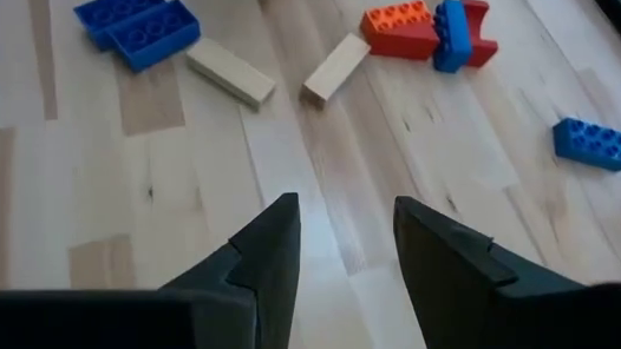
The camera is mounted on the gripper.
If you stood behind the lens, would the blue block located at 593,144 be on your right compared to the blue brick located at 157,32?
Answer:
yes
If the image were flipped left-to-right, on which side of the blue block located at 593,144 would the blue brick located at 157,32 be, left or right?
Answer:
right
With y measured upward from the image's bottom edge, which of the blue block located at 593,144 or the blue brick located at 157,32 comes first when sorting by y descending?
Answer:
the blue brick
